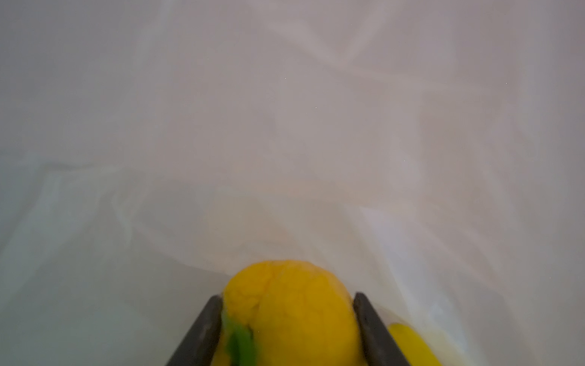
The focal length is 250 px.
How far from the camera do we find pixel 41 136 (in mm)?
161

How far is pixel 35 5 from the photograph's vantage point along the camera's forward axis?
208 millimetres

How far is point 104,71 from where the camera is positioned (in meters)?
0.201

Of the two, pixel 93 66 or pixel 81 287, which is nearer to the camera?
pixel 81 287

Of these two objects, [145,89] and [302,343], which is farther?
[145,89]

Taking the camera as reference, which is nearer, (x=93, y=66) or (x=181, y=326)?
(x=181, y=326)

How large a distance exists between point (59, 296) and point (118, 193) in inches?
2.25

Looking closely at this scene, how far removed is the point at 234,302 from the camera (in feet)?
0.273

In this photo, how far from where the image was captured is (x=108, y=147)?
174 millimetres

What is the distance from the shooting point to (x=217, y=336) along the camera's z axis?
83 millimetres

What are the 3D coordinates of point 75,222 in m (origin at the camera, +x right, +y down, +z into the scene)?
(-0.126, 0.021, 0.148)

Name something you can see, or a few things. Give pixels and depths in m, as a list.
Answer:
- yellow fruit (293, 328): 0.074 m

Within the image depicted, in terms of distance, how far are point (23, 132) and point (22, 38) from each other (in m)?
0.090

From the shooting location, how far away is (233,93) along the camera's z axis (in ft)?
0.770

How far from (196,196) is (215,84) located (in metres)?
0.109

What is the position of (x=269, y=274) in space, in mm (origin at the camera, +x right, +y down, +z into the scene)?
(-8, 29, 89)

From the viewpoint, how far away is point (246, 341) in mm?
75
